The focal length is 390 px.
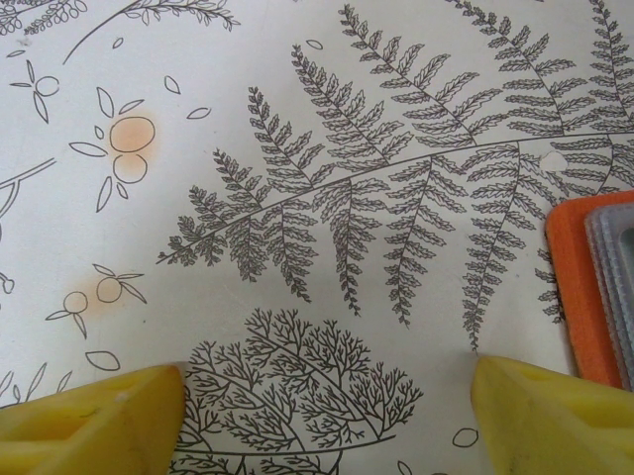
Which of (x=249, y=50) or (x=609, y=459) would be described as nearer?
(x=609, y=459)

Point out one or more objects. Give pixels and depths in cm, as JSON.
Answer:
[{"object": "table", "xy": [129, 257], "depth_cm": 10.1}]

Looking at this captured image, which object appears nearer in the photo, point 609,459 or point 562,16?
point 609,459

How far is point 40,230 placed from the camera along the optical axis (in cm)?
10.3

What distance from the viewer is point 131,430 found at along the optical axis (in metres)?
0.070

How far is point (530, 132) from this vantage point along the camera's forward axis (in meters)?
0.106

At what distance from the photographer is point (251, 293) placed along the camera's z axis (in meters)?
0.099

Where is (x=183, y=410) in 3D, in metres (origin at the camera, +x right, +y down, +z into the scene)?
(-0.033, 0.042, 0.093)

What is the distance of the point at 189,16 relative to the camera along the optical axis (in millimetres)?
114

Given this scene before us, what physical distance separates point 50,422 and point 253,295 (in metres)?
0.047

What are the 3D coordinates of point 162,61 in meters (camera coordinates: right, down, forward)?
(-0.046, -0.052, 0.112)

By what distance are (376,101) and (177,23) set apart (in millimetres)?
64

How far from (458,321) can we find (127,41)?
0.123 meters

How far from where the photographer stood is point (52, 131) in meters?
0.108

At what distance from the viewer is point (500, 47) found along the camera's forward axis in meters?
0.111

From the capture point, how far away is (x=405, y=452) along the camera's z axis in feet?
0.301

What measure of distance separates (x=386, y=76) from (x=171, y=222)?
7.2cm
